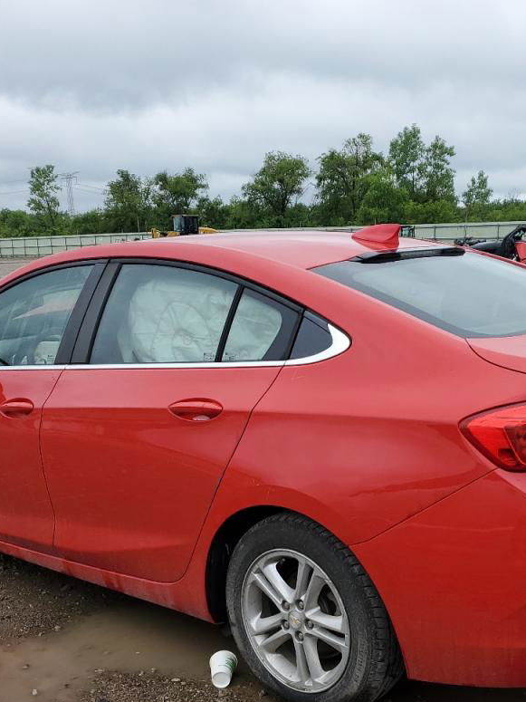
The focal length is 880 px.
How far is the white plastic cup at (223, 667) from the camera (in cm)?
328.5
